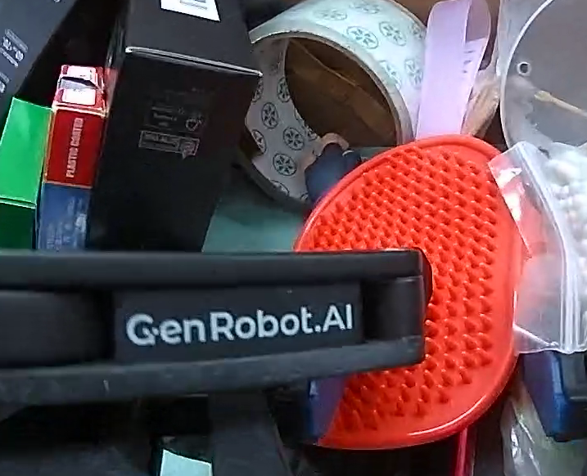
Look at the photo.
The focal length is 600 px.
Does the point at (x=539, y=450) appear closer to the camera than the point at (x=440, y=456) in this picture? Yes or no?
yes
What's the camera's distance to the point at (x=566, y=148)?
about 0.160 metres
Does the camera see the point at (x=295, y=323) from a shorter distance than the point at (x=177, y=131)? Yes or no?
yes
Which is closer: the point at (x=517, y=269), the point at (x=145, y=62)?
the point at (x=517, y=269)
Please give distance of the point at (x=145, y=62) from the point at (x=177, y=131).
about 0.025 metres
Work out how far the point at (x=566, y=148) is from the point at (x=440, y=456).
about 0.094 metres
